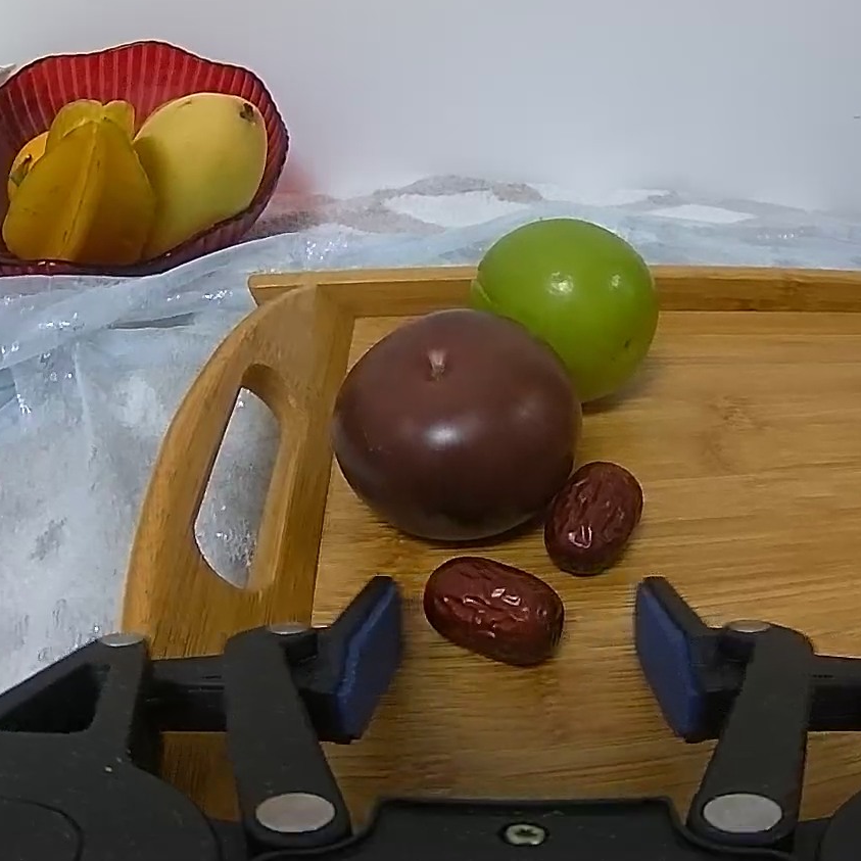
If the wooden tray at <824, 498> were picked up and set down at the red date at <484, 605>, it would have traveled across the image to the left.
If the robot picked up the green fruit at <564, 278>, it would carry it to the wooden tray at <824, 498> by moving it to the right in the frame.
Horizontal move in the image needed to bring the red date at <484, 605> to the red bowl at <144, 75>: left.
With the red bowl at <144, 75> as reference, camera depth of the green fruit at <564, 278>: closer.
